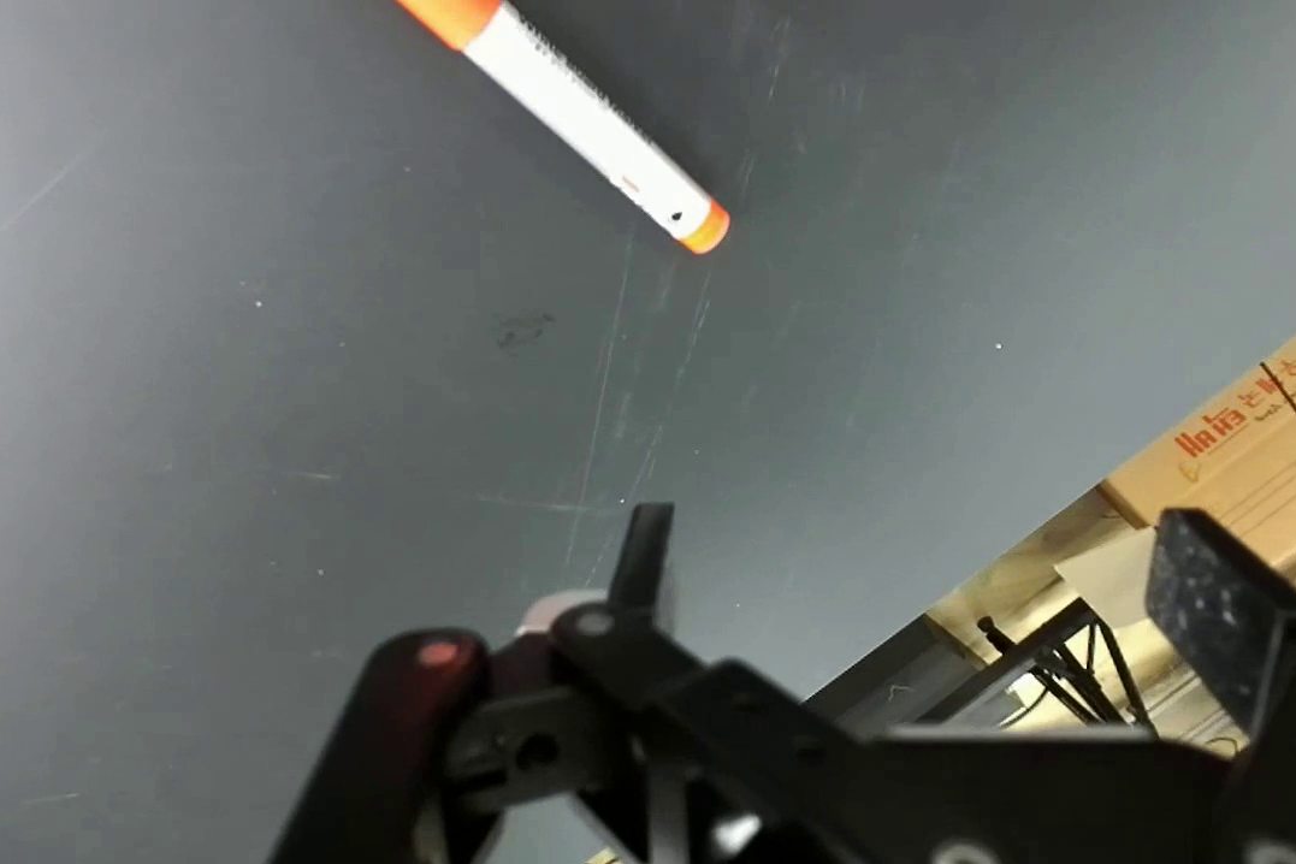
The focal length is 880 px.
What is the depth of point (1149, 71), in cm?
31.5
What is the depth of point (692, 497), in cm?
36.7
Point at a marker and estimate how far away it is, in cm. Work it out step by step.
Position in the image: (593, 126)
Endpoints: (551, 129), (590, 83)
Span in the image = sqrt((590 - 551)^2 + (129 - 83)^2) = 60 px
Actual span: about 1.7 cm
Distance = focal length * actual span / span in the image = 880 * 1.7 / 60 = 24.9 cm
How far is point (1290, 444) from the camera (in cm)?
127.2
